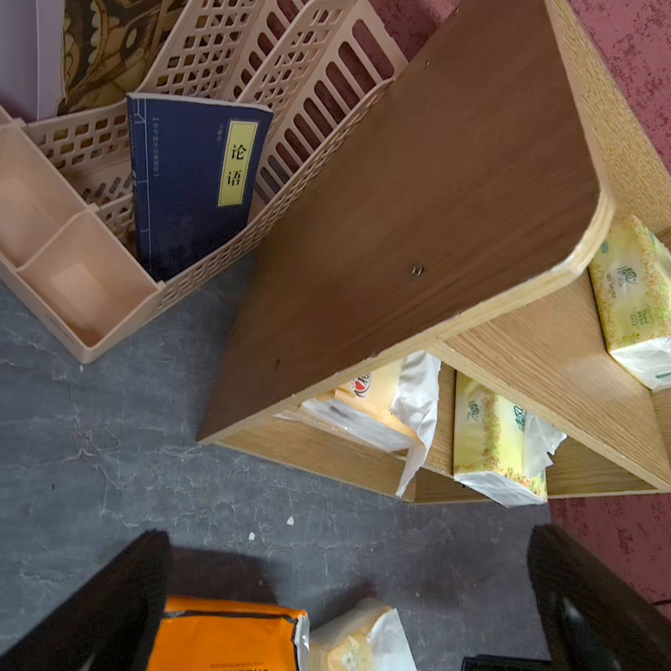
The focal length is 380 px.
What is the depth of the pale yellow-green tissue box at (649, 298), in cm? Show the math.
True size ≈ 14.8 cm
Edge pixels: (631, 216), (669, 387)
Size in pixels = sqrt((669 - 631)^2 + (387 - 216)^2) = 175 px
Distance = focal length * true size / size in pixels = 380 * 14.8 / 175 = 32.1 cm
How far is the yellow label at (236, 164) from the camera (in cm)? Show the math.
True size ≈ 8.6 cm
Edge pixels: (231, 205), (243, 121)
Size in pixels = sqrt((243 - 231)^2 + (205 - 121)^2) = 85 px
Distance = focal length * true size / size in pixels = 380 * 8.6 / 85 = 38.4 cm
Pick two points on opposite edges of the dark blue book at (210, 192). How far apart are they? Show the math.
True size ≈ 12.7 cm
Edge pixels: (135, 185), (251, 196)
Size in pixels = sqrt((251 - 135)^2 + (196 - 185)^2) = 117 px
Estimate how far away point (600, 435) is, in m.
0.256
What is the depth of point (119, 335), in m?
0.356
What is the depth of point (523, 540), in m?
0.692
